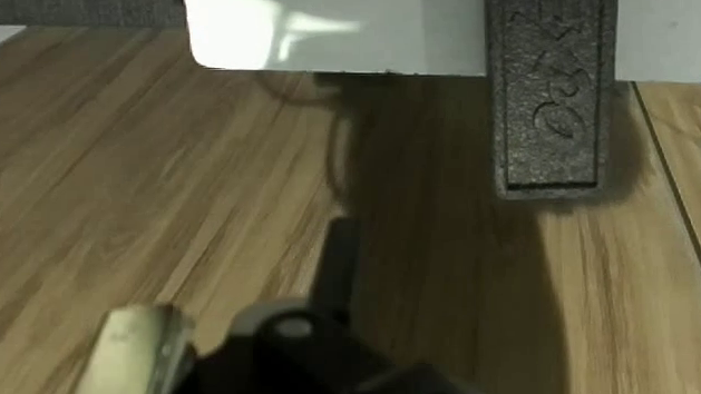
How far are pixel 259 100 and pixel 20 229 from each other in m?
0.35

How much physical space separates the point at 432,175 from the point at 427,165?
0.078ft

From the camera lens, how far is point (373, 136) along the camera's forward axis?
0.93 metres

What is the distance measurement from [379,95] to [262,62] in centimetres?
68.7

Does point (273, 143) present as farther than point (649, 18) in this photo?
Yes

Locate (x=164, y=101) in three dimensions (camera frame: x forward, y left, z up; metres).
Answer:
(1.047, 0.228, 0.120)

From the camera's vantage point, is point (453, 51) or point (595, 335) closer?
point (453, 51)

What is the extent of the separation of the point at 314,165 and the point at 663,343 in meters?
0.42

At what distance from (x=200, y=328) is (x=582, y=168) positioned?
39.6 cm

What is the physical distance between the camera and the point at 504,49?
0.31 meters

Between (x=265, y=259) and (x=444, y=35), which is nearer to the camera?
(x=444, y=35)

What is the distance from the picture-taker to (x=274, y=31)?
0.36m

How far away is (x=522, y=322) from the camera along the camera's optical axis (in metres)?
0.63

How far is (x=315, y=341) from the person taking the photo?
112mm

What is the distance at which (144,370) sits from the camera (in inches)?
4.20

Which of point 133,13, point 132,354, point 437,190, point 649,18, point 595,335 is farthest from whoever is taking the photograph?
point 133,13

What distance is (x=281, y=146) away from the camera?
0.92 meters

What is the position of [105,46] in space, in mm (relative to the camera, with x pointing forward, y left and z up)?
(1251, 358, 225)

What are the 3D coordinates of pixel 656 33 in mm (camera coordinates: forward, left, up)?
(317, -124, 66)

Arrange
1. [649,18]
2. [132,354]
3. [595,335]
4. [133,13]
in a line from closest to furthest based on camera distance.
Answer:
[132,354] < [649,18] < [595,335] < [133,13]

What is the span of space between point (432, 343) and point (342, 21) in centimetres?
33.2

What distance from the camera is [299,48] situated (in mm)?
357

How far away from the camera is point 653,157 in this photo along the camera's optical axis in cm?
84.9
